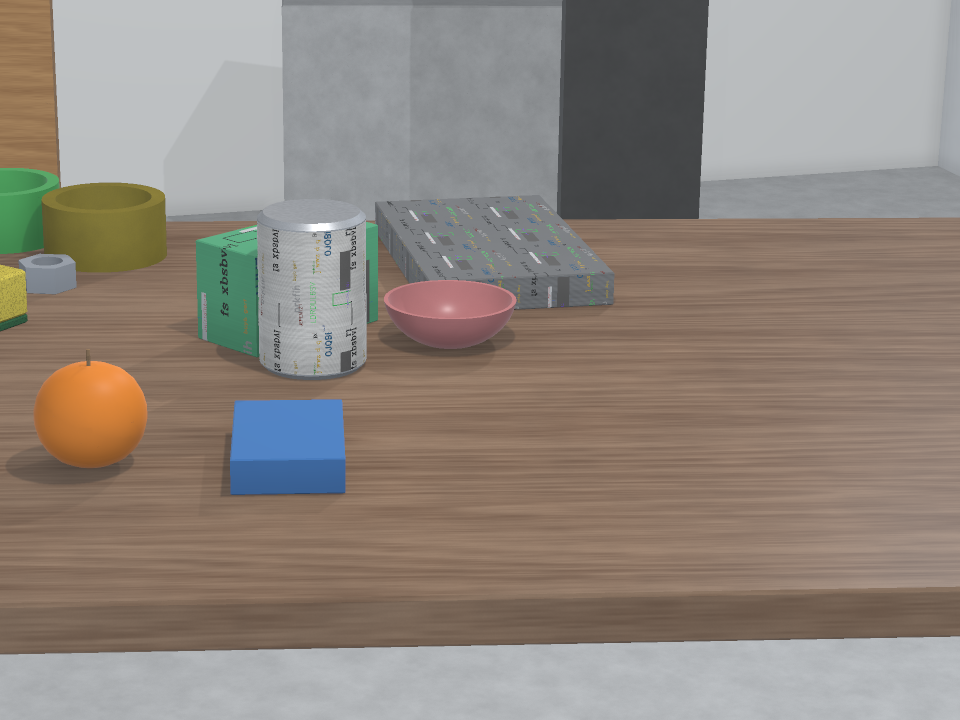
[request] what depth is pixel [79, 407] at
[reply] 134 cm
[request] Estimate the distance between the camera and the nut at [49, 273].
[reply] 171 cm
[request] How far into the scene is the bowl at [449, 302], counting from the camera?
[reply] 166 cm
